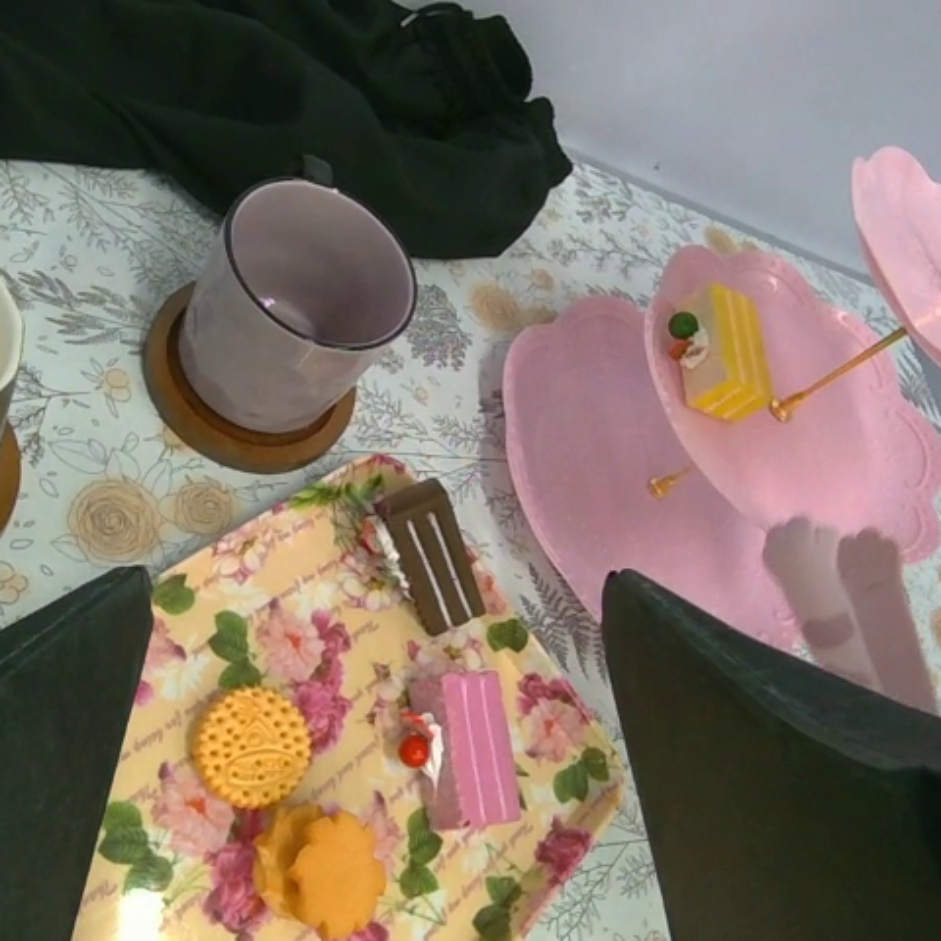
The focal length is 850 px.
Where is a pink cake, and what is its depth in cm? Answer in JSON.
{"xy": [457, 700], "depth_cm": 37.1}
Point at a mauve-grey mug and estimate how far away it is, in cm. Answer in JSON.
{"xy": [302, 302], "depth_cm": 42.7}
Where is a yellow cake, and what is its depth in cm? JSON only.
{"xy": [718, 351], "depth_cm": 41.3}
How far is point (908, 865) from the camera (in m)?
0.063
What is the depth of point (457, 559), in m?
0.404
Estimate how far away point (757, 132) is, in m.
0.692
